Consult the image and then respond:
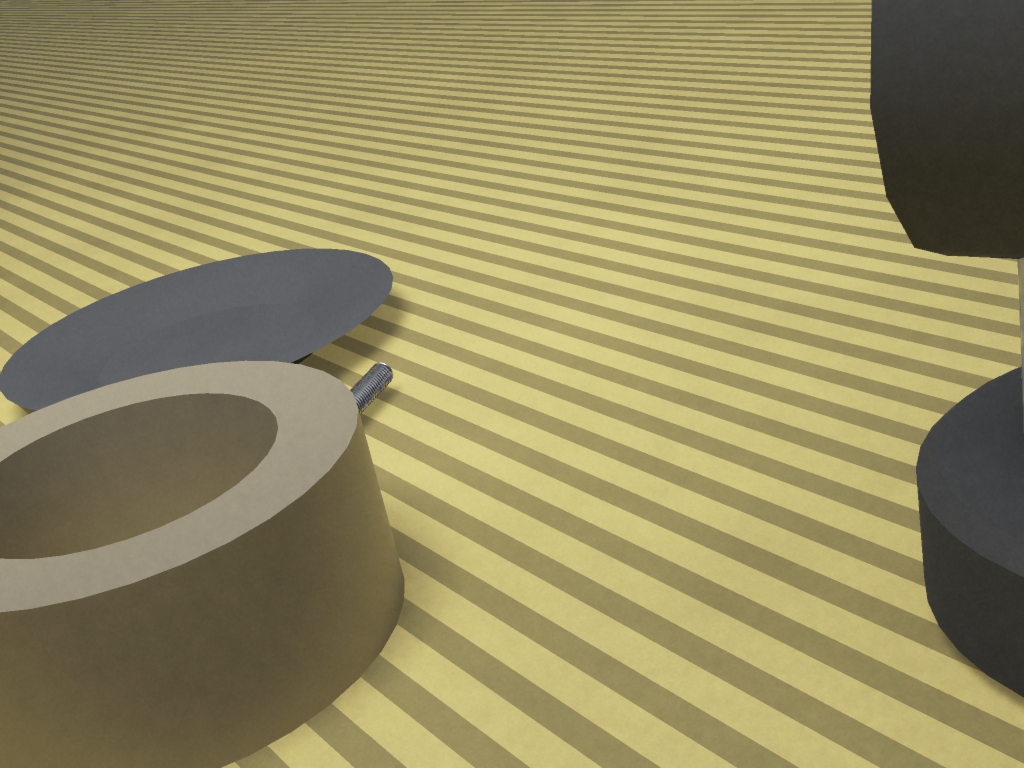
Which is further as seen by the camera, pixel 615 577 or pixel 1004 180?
pixel 615 577

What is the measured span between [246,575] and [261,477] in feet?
0.088

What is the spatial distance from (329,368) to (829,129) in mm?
287

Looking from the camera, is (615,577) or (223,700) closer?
(223,700)

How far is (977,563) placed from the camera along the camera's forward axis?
23.5 centimetres

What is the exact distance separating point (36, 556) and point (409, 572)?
0.095 m

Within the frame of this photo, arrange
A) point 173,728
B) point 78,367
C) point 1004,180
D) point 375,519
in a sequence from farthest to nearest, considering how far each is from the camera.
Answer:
point 78,367, point 375,519, point 173,728, point 1004,180

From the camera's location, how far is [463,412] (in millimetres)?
405

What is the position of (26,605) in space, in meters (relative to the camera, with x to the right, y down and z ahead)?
(-0.094, 0.043, 0.250)

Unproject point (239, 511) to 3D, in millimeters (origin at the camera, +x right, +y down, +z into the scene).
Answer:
(-56, 26, 268)

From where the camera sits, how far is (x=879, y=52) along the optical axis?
210 mm

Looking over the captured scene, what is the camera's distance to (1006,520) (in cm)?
23.4

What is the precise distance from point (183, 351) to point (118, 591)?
256mm

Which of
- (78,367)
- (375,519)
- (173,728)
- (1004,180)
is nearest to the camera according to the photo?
(1004,180)

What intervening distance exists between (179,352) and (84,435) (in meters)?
0.165

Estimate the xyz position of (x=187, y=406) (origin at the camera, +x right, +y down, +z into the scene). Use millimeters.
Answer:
(-84, 6, 335)

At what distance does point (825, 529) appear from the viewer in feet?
1.006

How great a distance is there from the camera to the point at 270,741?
0.274m

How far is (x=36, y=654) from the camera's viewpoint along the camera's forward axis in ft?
0.830

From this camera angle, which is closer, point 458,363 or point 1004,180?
point 1004,180

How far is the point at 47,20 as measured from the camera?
1.991 meters

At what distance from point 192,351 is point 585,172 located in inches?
8.88

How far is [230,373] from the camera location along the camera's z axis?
34.1cm
